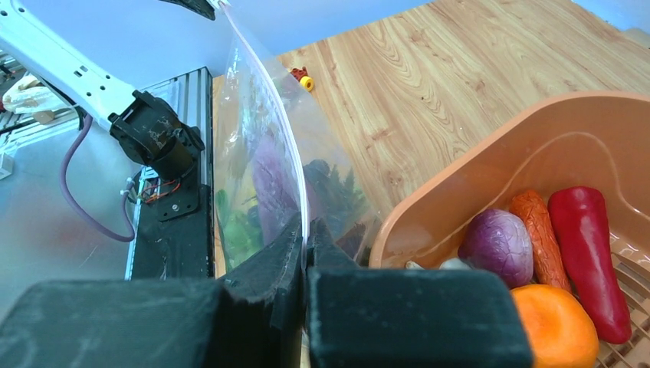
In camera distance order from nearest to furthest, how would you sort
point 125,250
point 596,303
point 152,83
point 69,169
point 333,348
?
point 333,348, point 596,303, point 125,250, point 69,169, point 152,83

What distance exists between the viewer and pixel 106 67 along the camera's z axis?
716mm

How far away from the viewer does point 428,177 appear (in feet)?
1.486

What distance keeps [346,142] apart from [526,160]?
0.881 ft

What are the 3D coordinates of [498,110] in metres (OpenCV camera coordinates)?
(0.266, -0.107, 0.491)

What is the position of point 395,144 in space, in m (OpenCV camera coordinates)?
(0.113, -0.057, 0.500)

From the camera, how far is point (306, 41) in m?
0.754

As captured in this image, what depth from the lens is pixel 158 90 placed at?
2.469 feet

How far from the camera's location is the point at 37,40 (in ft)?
1.312

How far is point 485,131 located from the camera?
0.476 meters

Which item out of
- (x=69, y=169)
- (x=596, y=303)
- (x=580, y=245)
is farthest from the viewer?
(x=69, y=169)

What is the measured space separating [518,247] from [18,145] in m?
1.008

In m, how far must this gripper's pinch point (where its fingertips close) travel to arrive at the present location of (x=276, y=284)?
0.076

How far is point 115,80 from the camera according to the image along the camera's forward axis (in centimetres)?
44.3

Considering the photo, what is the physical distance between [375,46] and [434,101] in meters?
0.203

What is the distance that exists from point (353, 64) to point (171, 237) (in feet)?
1.481

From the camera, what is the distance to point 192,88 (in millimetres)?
725

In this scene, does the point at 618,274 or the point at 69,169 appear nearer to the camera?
the point at 618,274

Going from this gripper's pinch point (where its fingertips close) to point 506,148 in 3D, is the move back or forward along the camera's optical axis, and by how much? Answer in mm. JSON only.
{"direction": "forward", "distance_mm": 130}

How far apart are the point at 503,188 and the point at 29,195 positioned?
2.683ft

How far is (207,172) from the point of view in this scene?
56.3cm

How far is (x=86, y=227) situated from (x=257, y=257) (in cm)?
59.8

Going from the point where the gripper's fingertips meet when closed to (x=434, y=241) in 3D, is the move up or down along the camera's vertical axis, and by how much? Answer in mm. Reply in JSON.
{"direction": "down", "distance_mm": 39}

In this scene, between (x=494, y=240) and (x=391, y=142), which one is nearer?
(x=494, y=240)

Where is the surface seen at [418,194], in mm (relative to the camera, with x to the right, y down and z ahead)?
(73, 9, 249)

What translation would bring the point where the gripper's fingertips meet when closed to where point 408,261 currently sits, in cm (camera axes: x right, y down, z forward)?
(8.4, 5.4, 14.7)
